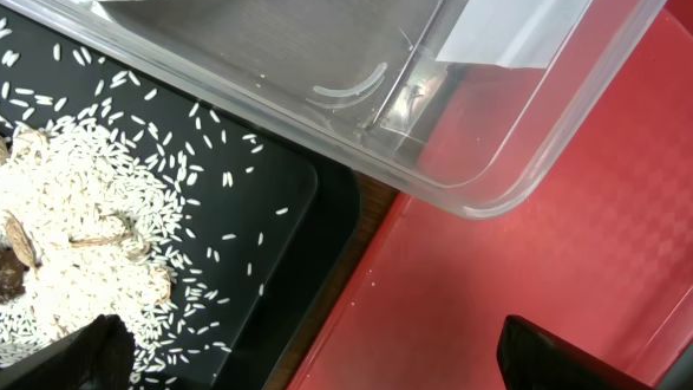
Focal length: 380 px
Counting only the direction the gripper points, the red tray seen at <579, 262> is ahead of the jaw tips by 15.1 centimetres.
Relative to the jaws, the side-to-side position of the red tray seen at <579, 262> is 18.6 centimetres to the right.
